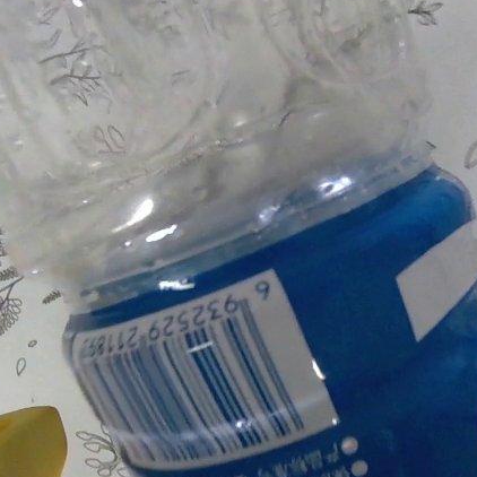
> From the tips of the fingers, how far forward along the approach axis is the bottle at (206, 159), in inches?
about 1.3 inches
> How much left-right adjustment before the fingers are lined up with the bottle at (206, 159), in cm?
1.3 centimetres to the left
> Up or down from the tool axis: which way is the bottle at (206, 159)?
up
